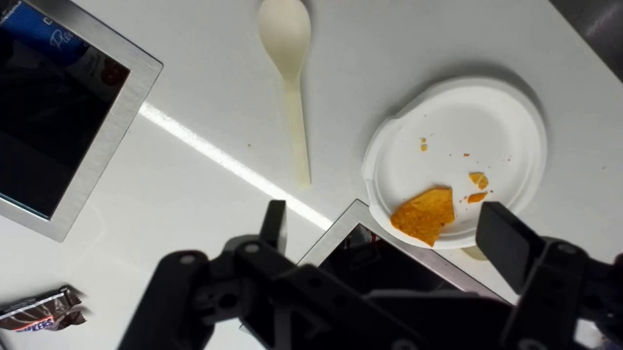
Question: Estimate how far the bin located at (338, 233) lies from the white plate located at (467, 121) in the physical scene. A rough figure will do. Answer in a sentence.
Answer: The distance is about 6 inches.

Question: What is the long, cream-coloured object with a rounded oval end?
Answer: It is a spoon.

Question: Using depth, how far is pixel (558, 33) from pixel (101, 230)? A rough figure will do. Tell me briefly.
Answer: approx 15 inches

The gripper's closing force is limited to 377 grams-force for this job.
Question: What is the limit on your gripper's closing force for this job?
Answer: 377 grams-force

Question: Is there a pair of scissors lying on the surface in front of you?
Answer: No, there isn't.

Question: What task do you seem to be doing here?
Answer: I seem to be clearing food scraps and used tableware off a surface, perhaps into the openings in it.

